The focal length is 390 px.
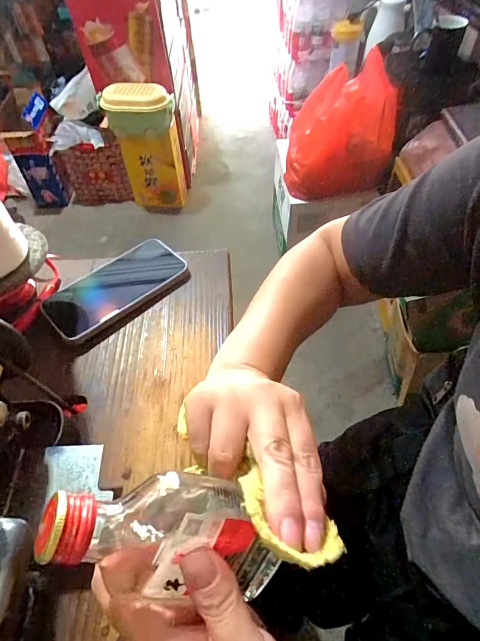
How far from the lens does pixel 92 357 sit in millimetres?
390

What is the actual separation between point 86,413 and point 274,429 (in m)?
0.199

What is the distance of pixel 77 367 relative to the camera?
385mm

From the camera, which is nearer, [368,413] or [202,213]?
[368,413]

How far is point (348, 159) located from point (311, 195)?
13.9 cm

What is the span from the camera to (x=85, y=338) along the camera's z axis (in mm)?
396

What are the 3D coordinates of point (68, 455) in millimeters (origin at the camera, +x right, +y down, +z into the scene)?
(-129, 101, 296)

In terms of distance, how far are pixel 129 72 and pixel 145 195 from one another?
1.474 ft

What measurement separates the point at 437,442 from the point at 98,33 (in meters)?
1.460

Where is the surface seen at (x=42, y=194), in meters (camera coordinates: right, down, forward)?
(-0.865, -0.549, 1.723)

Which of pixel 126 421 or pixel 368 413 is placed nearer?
pixel 126 421

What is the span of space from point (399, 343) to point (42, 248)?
86.1cm

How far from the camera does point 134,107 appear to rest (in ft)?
4.575

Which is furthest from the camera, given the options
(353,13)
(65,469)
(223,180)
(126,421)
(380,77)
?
(223,180)

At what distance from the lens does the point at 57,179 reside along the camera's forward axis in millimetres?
1677

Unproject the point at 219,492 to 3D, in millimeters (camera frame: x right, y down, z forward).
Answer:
(-11, 87, 200)

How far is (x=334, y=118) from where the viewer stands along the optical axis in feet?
3.362

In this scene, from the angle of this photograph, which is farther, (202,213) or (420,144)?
(202,213)

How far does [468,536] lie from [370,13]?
168.8 centimetres

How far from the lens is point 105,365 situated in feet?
1.260

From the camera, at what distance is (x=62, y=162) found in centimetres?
162.0

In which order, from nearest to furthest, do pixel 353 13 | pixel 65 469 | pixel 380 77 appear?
pixel 65 469
pixel 380 77
pixel 353 13

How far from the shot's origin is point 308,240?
1.489 ft
